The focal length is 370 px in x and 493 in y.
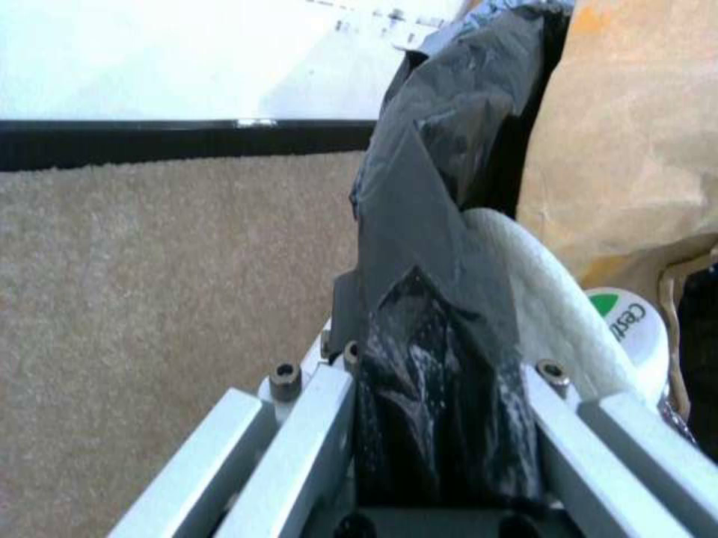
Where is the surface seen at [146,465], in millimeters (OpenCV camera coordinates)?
(-212, 149, 361)

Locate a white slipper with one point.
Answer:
(547, 300)

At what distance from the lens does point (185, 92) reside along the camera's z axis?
433 millimetres

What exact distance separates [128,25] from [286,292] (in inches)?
11.02

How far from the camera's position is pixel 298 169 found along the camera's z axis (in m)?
0.575

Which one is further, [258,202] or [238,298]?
[258,202]

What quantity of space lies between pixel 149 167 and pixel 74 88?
0.344 feet

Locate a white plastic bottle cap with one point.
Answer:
(633, 328)

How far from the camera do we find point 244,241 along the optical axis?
0.492 meters

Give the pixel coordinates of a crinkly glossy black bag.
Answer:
(431, 300)

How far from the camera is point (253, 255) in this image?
0.492 m

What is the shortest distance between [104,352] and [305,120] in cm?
34.2

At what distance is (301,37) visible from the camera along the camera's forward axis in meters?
0.451

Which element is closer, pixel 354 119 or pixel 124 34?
pixel 124 34

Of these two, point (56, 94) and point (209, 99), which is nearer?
point (56, 94)

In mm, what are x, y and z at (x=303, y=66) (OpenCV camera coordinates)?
(-72, -199, 478)

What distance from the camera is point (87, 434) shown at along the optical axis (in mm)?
349

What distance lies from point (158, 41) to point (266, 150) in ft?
0.617

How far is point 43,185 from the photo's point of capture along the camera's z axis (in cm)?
40.8

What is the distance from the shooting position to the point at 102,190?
435 millimetres
